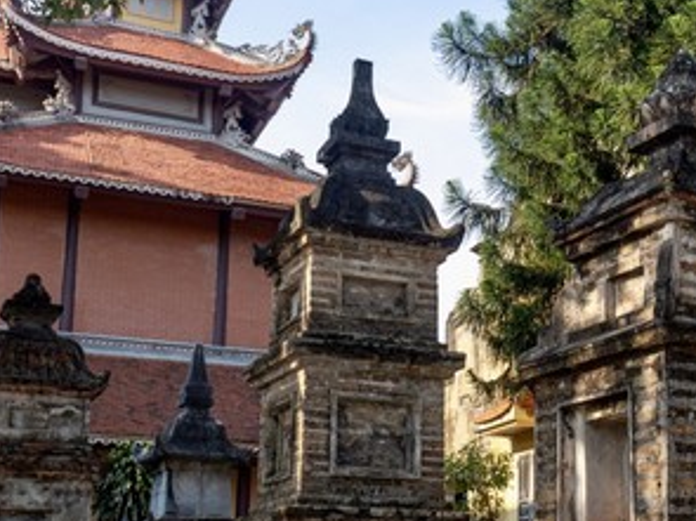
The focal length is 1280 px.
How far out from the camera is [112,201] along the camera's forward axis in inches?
1193

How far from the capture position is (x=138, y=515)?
78.7 feet

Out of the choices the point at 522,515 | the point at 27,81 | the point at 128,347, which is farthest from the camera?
the point at 27,81

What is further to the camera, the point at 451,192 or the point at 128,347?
the point at 128,347

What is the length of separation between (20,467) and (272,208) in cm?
1563

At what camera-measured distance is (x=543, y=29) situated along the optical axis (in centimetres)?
1872

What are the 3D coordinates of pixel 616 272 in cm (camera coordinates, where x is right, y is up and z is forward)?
(191, -8, 899)

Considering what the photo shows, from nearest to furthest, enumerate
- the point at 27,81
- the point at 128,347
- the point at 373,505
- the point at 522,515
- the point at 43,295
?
the point at 373,505, the point at 43,295, the point at 522,515, the point at 128,347, the point at 27,81

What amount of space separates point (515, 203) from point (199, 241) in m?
14.4

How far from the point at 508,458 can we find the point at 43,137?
1442 cm

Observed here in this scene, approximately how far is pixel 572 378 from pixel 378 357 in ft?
14.8

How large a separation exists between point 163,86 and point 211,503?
1783 cm

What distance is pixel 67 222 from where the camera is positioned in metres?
29.9

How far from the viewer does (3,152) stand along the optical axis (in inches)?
1152

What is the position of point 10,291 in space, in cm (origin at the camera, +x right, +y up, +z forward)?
(-718, -70, 2902)

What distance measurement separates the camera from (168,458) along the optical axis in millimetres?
17962

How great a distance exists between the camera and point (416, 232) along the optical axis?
1384cm

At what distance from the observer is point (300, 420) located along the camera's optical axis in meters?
13.0

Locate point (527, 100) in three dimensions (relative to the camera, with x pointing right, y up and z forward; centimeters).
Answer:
(245, 220, 1752)

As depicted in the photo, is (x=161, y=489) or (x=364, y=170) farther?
(x=161, y=489)

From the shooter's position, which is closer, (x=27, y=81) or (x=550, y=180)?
(x=550, y=180)

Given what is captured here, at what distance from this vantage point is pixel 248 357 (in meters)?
30.0

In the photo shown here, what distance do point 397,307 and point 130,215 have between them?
58.3ft
